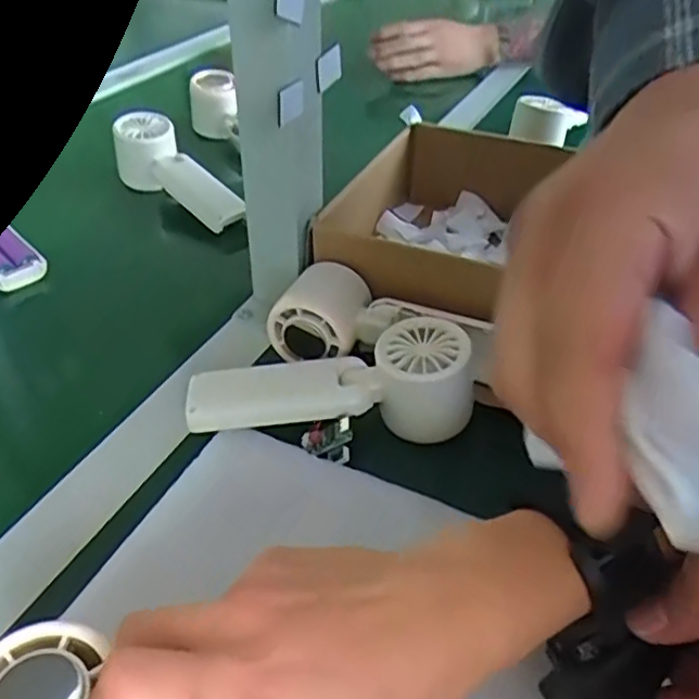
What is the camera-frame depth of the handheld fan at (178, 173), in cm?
60.4
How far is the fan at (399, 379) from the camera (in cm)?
38.9
